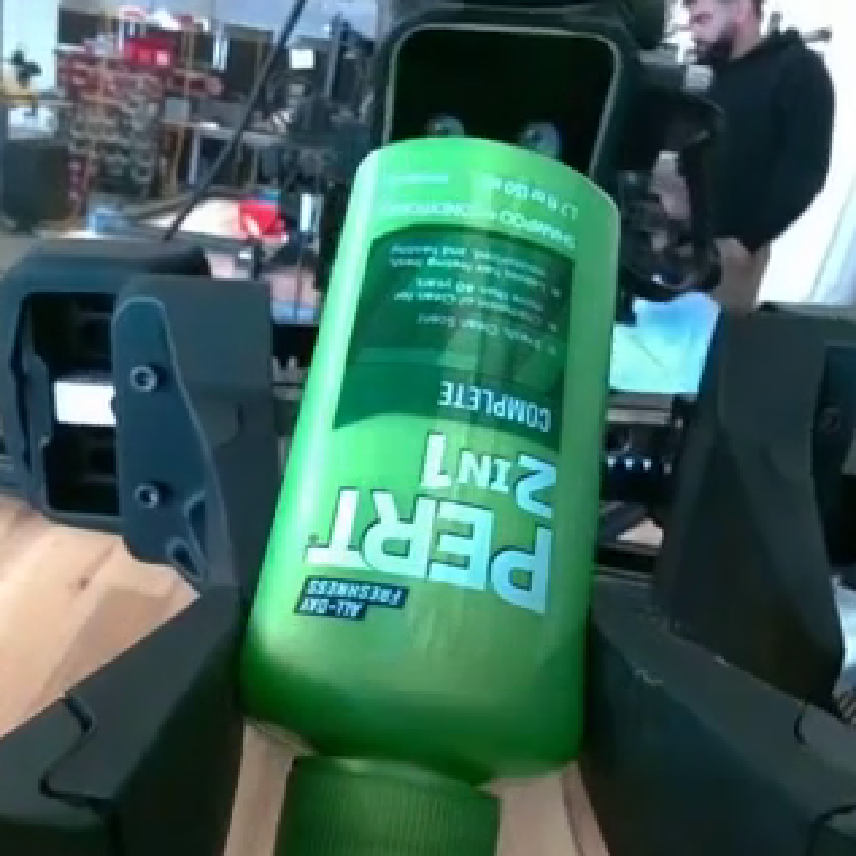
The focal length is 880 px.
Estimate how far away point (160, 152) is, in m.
4.498
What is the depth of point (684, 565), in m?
0.146
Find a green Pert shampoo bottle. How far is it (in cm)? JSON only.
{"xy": [417, 625], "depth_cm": 9.2}
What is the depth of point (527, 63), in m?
0.169
